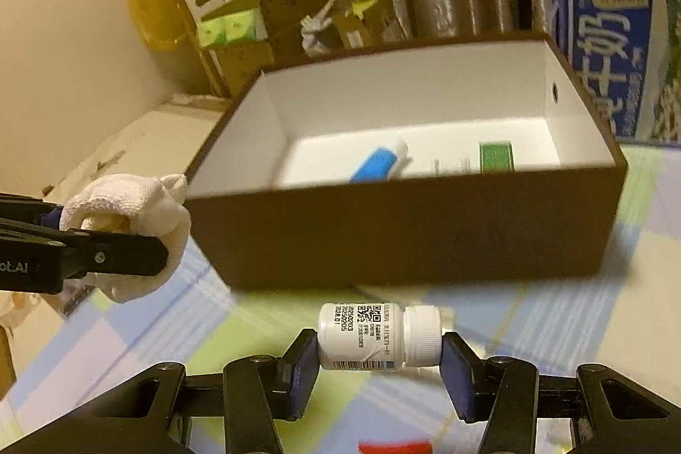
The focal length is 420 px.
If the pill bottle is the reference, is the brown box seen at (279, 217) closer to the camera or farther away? Farther
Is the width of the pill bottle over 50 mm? No
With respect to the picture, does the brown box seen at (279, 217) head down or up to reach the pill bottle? Down
